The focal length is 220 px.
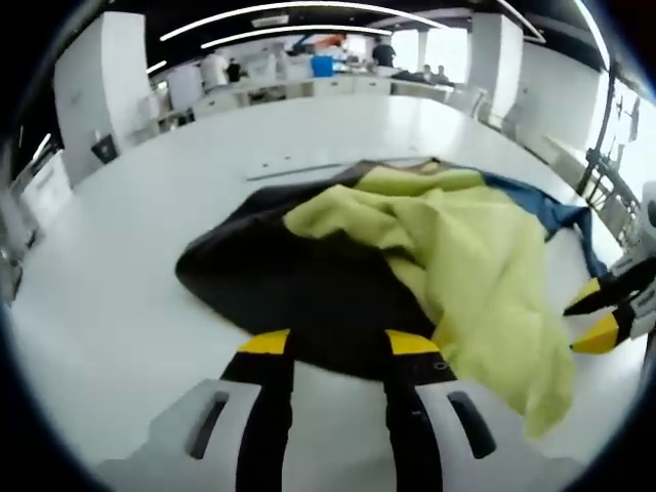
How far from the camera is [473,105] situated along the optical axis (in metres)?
1.671

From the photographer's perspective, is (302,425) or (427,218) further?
(427,218)

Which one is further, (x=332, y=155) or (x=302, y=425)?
(x=332, y=155)

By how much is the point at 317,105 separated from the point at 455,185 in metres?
0.519

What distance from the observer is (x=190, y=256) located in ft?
0.437

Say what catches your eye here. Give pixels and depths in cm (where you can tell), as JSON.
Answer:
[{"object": "round white table", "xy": [113, 277]}, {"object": "thin white strip", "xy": [293, 167], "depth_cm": 26.4}]

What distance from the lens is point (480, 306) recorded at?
0.318 ft

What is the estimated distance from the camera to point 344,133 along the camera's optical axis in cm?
36.0

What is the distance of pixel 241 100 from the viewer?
1.890 m

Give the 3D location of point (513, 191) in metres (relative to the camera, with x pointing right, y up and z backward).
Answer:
(0.262, 0.074, -0.237)

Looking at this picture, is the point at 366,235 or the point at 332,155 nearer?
the point at 366,235

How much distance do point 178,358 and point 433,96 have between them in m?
2.933

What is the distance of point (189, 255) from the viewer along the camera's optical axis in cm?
13.3

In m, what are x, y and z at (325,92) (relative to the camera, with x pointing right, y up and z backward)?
(-0.101, 1.402, -1.714)

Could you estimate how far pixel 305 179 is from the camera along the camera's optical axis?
244mm

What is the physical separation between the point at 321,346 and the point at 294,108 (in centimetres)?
63.3

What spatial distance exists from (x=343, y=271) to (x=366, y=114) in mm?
478

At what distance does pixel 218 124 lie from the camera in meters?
0.499
